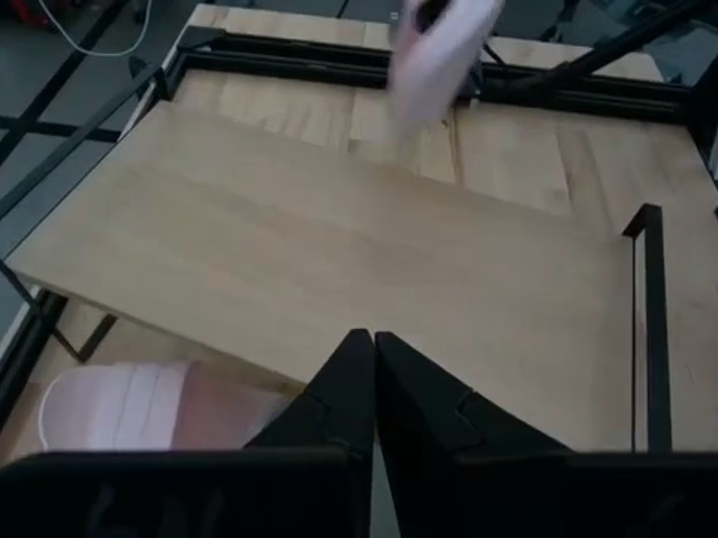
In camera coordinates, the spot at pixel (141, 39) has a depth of 229 centimetres.
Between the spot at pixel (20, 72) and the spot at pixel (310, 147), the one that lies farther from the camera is the spot at pixel (20, 72).
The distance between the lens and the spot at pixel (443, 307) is 33 centimetres.
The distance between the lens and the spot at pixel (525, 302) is 34 centimetres.
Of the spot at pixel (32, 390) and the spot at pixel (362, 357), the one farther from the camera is the spot at pixel (32, 390).
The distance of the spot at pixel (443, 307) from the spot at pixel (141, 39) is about 254 centimetres.
